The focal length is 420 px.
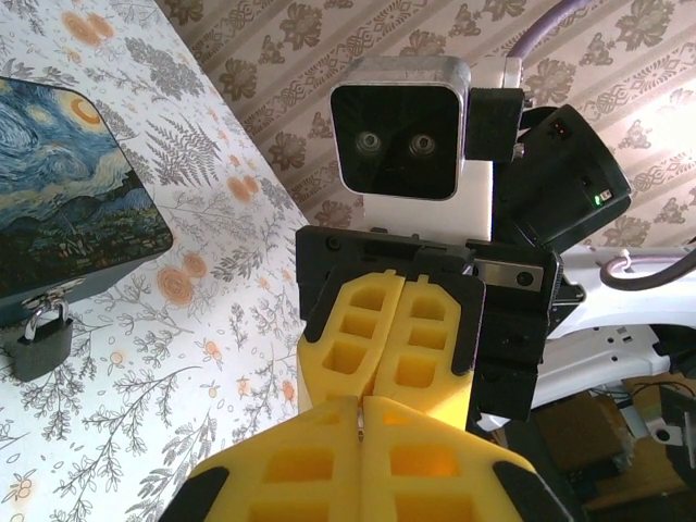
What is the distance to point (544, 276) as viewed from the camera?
157 mm

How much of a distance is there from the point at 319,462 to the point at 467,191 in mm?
114

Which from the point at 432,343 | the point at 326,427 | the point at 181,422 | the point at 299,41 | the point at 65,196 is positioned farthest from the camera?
the point at 299,41

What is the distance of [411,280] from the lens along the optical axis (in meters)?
0.141

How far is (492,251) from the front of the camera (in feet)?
0.534

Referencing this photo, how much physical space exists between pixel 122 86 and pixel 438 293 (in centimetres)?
47.9

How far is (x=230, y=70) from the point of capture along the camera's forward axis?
70.4 centimetres

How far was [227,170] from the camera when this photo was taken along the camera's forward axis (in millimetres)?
573

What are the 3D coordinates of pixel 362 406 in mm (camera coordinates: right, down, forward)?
(2, 29, 85)

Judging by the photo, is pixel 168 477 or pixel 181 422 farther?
pixel 181 422

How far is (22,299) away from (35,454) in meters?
0.095

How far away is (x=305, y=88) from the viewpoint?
694 mm

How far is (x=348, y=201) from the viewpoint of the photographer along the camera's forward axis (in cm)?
75.3

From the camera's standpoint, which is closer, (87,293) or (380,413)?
(380,413)

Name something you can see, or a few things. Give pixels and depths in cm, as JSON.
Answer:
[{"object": "flat box", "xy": [65, 207], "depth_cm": 24.1}]

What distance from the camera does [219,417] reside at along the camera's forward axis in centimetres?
35.7

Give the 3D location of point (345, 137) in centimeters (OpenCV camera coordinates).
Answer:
(-0.2, -4.2, 14.3)

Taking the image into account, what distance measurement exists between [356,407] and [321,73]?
684mm
